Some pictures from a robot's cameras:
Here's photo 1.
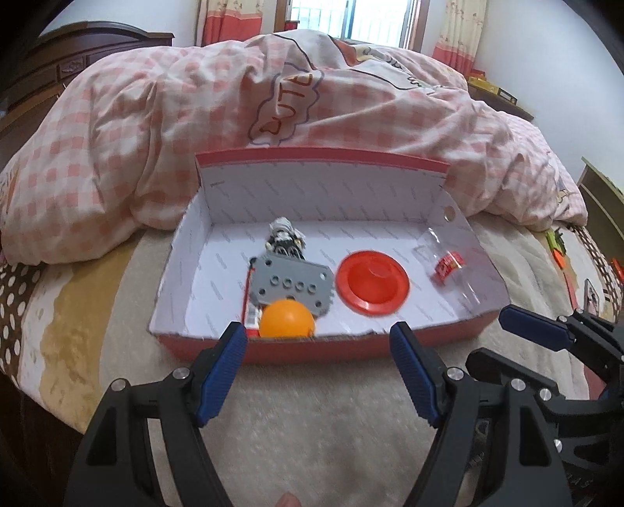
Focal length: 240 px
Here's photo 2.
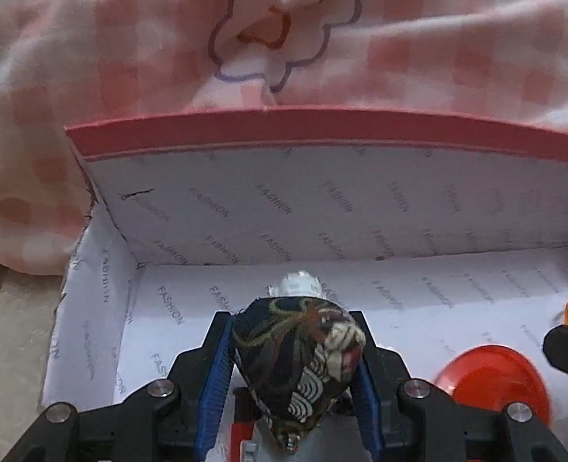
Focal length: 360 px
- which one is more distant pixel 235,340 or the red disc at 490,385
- The red disc at 490,385.
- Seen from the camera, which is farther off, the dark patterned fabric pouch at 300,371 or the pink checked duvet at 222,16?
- The pink checked duvet.
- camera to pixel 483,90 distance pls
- ~12.6 centimeters.
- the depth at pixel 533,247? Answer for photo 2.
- ~18.2 centimeters.
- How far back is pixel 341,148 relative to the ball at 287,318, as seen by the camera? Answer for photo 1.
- ~5.9 centimeters.
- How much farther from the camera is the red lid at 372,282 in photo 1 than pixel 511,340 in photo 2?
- 5.5 centimeters.
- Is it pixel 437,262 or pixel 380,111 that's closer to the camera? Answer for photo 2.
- Pixel 380,111.
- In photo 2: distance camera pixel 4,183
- ~12.7 centimeters.
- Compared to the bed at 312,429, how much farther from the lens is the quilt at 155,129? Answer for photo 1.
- ~4.3 centimeters.
